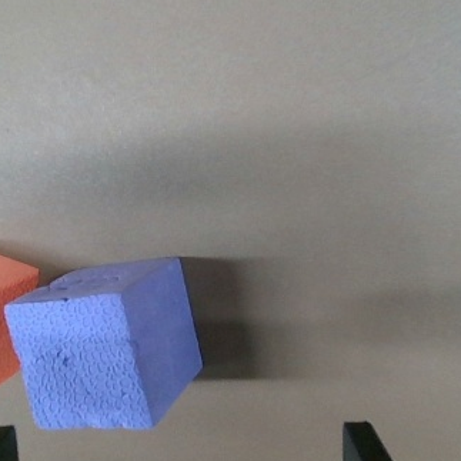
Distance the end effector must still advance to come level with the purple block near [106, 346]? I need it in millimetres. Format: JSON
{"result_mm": 56}
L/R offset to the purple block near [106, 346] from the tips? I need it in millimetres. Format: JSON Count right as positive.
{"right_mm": -33}
